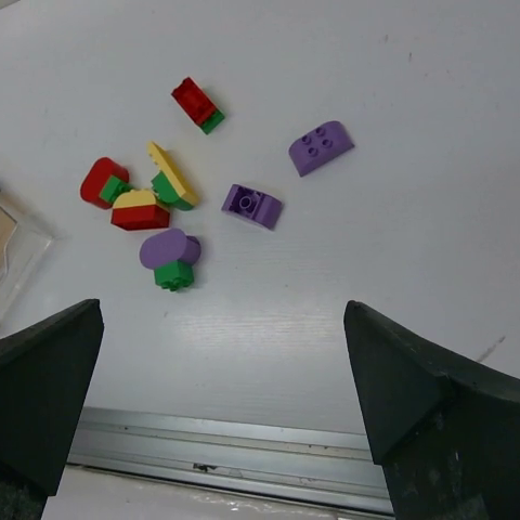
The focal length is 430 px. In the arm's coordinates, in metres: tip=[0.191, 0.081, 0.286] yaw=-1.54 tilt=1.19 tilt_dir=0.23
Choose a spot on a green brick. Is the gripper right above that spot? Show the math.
Green brick: at (171, 276)
Where the gripper would land: (366, 350)
Gap right in the picture ≈ -0.192 m
Gap up in the picture ≈ 0.081 m
Picture right, in the arm's axes = (cos(yaw), sin(yaw)) = (cos(-1.54), sin(-1.54)) = (0.031, -1.000)
Picture up, in the arm's axes = (-sin(yaw), cos(yaw)) = (1.000, 0.031)
Move = gap right · picture right + gap up · picture up = -0.192 · (0.031, -1.000) + 0.081 · (1.000, 0.031) = (0.075, 0.195) m
Goal = tip + move = (0.191, 0.081) + (0.075, 0.195) = (0.266, 0.276) m
Length of the move = √(0.075² + 0.195²) = 0.209 m
Lined up (within 0.02 m)? 0.209 ≥ 0.02, so no
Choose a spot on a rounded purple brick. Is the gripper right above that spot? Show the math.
Rounded purple brick: at (169, 246)
Where the gripper would land: (366, 350)
Gap right in the picture ≈ -0.196 m
Gap up in the picture ≈ 0.115 m
Picture right, in the arm's axes = (cos(yaw), sin(yaw)) = (cos(-1.54), sin(-1.54)) = (0.031, -1.000)
Picture up, in the arm's axes = (-sin(yaw), cos(yaw)) = (1.000, 0.031)
Move = gap right · picture right + gap up · picture up = -0.196 · (0.031, -1.000) + 0.115 · (1.000, 0.031) = (0.109, 0.200) m
Goal = tip + move = (0.191, 0.081) + (0.109, 0.200) = (0.300, 0.281) m
Length of the move = √(0.109² + 0.200²) = 0.228 m
Lined up (within 0.02 m)? 0.228 ≥ 0.02, so no
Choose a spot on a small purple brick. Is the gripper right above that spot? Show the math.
Small purple brick: at (328, 141)
Where the gripper would land: (366, 350)
Gap right in the picture ≈ -0.017 m
Gap up in the picture ≈ 0.206 m
Picture right, in the arm's axes = (cos(yaw), sin(yaw)) = (cos(-1.54), sin(-1.54)) = (0.031, -1.000)
Picture up, in the arm's axes = (-sin(yaw), cos(yaw)) = (1.000, 0.031)
Move = gap right · picture right + gap up · picture up = -0.017 · (0.031, -1.000) + 0.206 · (1.000, 0.031) = (0.205, 0.023) m
Goal = tip + move = (0.191, 0.081) + (0.205, 0.023) = (0.396, 0.104) m
Length of the move = √(0.205² + 0.023²) = 0.206 m
Lined up (within 0.02 m)? 0.206 ≥ 0.02, so no
